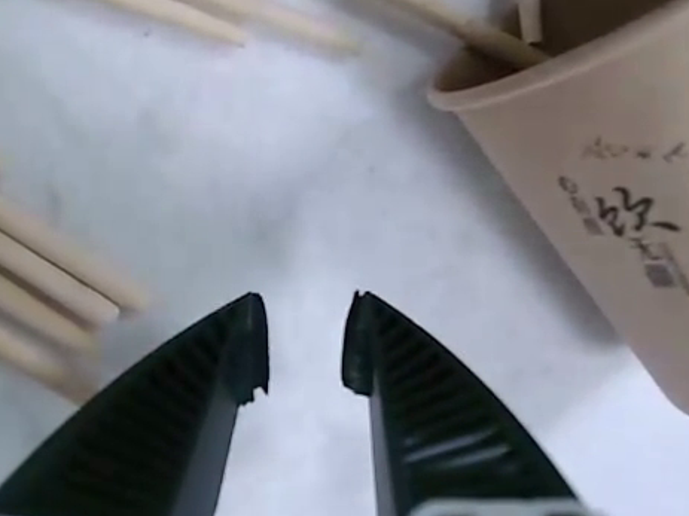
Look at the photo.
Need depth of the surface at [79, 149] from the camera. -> 144 mm.
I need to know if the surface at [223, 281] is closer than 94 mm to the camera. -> Nope.
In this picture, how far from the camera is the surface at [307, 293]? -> 161 mm.
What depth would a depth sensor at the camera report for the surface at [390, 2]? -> 166 mm.
